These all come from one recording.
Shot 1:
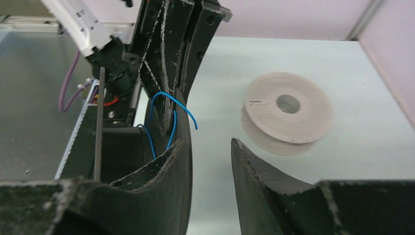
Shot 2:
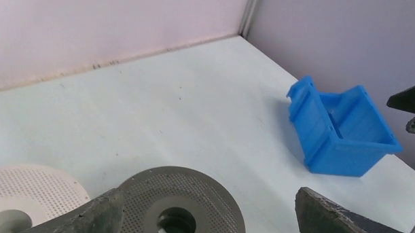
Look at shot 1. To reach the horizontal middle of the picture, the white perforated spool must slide left.
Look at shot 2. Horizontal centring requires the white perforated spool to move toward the right.
